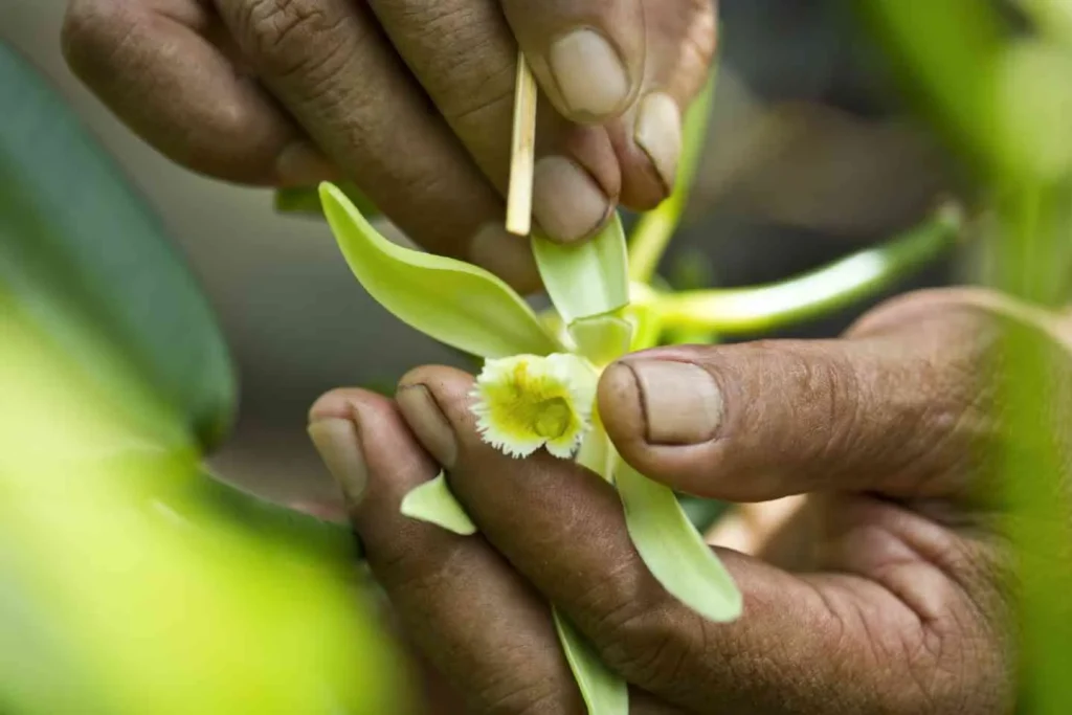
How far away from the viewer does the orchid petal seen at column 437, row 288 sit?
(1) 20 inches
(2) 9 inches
2
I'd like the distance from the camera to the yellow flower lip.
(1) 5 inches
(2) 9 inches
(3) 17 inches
2
